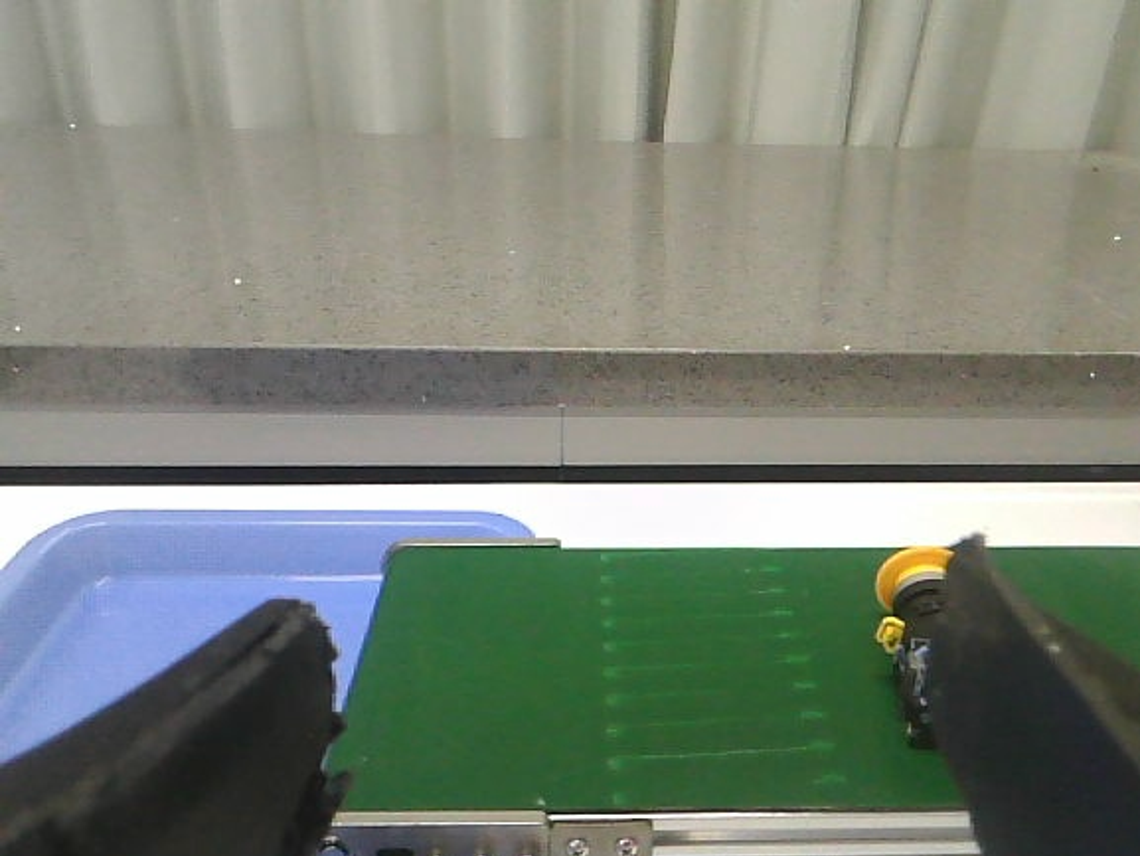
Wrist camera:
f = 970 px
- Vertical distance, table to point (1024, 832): 7.7 inches.
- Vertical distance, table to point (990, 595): 8.2 inches.
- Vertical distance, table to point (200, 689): 8.2 inches.
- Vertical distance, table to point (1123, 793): 8.3 inches.
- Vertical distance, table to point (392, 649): 0.0 inches.
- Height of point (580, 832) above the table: 0.0 inches.
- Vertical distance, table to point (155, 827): 8.1 inches.
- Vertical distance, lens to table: 10.8 inches.
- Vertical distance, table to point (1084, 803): 8.1 inches.
